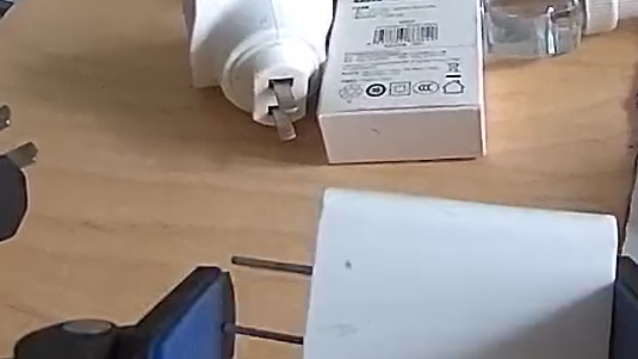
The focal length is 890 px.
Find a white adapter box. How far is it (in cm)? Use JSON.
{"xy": [404, 48], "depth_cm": 32.4}
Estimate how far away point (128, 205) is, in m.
0.311
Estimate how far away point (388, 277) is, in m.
0.122
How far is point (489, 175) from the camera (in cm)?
30.5
